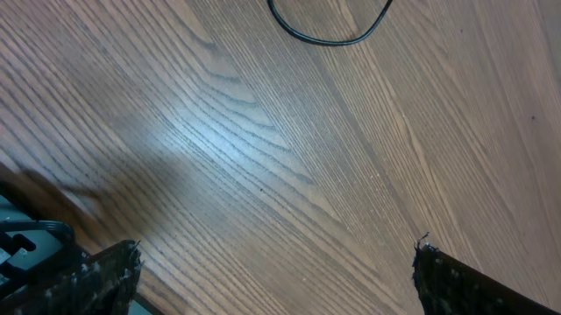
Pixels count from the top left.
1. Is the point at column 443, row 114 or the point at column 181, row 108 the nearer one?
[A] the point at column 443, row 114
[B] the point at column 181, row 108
[B]
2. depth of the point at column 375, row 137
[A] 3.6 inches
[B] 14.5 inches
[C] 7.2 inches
[B]
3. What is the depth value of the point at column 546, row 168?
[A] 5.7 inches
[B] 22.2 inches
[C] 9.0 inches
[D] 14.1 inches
[B]
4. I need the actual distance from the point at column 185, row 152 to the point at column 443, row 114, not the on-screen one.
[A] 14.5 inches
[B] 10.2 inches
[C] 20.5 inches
[A]
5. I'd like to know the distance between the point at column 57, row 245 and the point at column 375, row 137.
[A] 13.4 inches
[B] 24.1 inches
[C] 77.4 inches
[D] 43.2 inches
[A]
